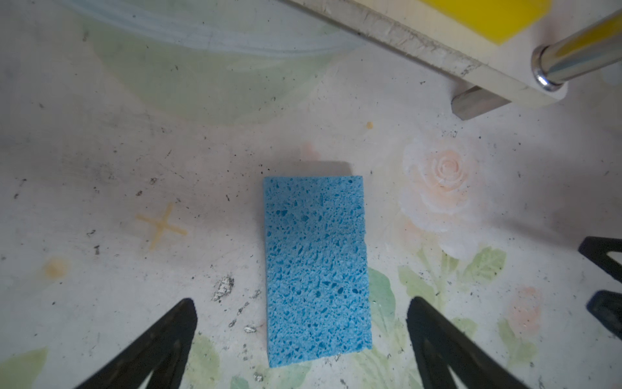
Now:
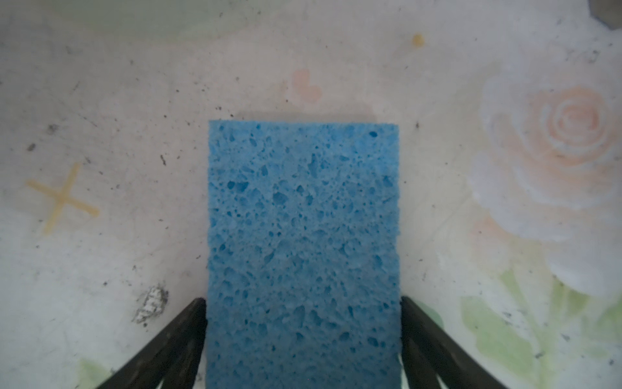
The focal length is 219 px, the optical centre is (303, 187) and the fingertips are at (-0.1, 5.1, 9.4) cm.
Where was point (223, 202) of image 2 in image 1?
[274, 222]
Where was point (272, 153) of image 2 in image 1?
[299, 193]
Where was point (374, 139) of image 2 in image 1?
[351, 184]
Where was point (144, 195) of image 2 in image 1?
[216, 220]
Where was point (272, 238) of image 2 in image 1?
[301, 240]
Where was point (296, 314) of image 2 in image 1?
[315, 280]
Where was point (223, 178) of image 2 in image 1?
[274, 208]
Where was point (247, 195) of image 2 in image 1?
[287, 217]
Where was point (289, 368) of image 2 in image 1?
[313, 310]
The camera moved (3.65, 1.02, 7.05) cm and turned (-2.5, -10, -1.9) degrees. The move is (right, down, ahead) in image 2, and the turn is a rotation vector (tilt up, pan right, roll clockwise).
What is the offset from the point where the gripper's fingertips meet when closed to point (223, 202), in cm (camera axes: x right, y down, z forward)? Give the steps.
In image 1: (274, 222)
Lens distortion: small
With the camera's turn undone = (274, 222) rotated by (2.5, 10, 1.9) degrees = (311, 212)
Parallax in x = 311 - 223 = 88 px
Pixels from centre = 311 - 303 = 8 px
Depth = (focal length * move right - pixels from centre * move ahead) / parallax = (219 * 3.65 - 8 * 7.05) / 88 = (799.35 - 56.4) / 88 = 742.95 / 88 = 8.4 cm
Right of the camera = (x - centre x) * depth / focal length = (223 - 303) * 8.4 / 219 = -3.1 cm
Down from the camera = (y - centre y) * depth / focal length = (202 - 187) * 8.4 / 219 = 0.6 cm
From the fingertips = (right, down, depth) - fingertips = (-3.1, 0.6, 8.4) - (-0.1, 5.1, 9.4) = (-3.0, -4.5, -1.0) cm
Is that point where the fingertips would close? no
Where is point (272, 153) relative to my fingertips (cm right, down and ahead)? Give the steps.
In image 1: (299, 193)
Lens distortion: small
With the camera's turn undone = (299, 193) rotated by (2.5, 10, 1.9) degrees = (337, 184)
Parallax in x = 337 - 272 = 65 px
Pixels from centre = 337 - 303 = 34 px
Depth = (focal length * move right - pixels from centre * move ahead) / parallax = (219 * 3.65 - 34 * 7.05) / 65 = (799.35 - 239.7) / 65 = 559.65 / 65 = 8.6 cm
Right of the camera = (x - centre x) * depth / focal length = (272 - 303) * 8.6 / 219 = -1.2 cm
Down from the camera = (y - centre y) * depth / focal length = (153 - 187) * 8.6 / 219 = -1.3 cm
From the fingertips = (right, down, depth) - fingertips = (-1.2, -1.3, 8.6) - (-0.1, 5.1, 9.4) = (-1.1, -6.4, -0.8) cm
Is that point where the fingertips would close? no
